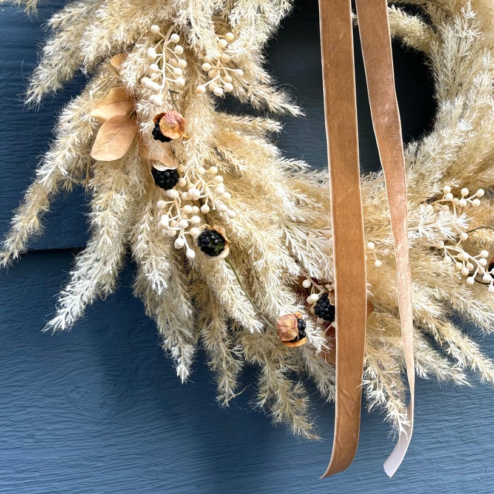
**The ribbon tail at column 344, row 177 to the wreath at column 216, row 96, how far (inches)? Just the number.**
5.0

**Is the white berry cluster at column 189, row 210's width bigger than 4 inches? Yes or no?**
no

